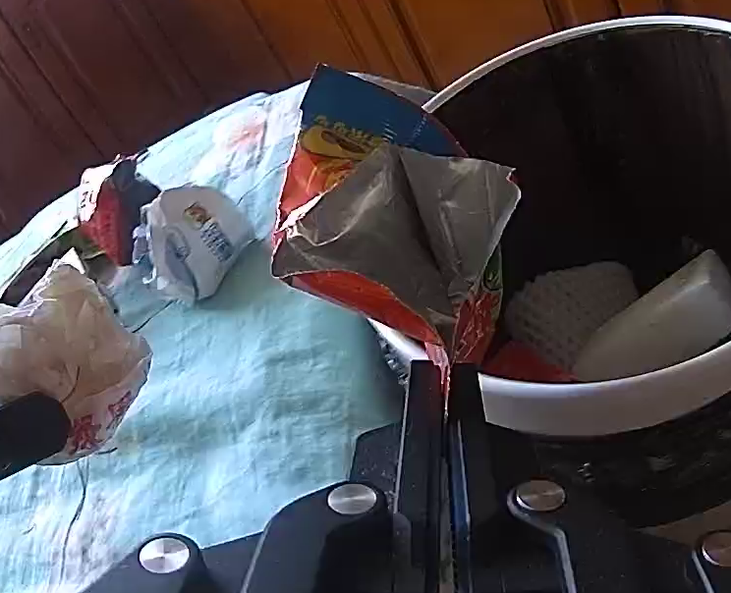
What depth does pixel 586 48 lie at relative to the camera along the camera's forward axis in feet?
0.874

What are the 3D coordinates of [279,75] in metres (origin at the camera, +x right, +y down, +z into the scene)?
(-0.206, -0.503, 1.323)

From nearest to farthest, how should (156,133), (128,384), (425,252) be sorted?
1. (425,252)
2. (128,384)
3. (156,133)

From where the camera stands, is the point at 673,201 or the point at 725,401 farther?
the point at 673,201

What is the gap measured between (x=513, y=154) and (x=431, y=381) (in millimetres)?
222

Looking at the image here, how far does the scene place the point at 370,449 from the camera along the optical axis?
9.5 centimetres

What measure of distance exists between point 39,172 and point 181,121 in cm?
45.5

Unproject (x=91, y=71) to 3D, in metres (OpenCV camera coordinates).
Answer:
(-0.775, -0.593, 1.475)

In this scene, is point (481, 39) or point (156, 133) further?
point (156, 133)

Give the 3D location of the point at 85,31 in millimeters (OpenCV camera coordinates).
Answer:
(-788, -690, 1421)

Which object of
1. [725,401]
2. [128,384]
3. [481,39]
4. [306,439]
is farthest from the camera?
[481,39]

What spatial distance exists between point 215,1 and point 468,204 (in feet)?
4.459

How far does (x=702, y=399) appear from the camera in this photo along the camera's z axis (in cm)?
14.6

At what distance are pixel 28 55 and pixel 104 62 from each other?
22.9 centimetres

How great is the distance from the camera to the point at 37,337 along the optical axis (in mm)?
159

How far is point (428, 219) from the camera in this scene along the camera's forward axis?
0.351 ft

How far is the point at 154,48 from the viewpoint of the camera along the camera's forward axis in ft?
5.125

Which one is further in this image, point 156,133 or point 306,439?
point 156,133

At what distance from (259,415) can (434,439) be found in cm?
14.5

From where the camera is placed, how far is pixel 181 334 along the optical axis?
293 millimetres

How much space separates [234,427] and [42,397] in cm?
9.0

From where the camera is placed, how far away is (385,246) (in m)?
0.104

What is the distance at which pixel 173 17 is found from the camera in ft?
4.739
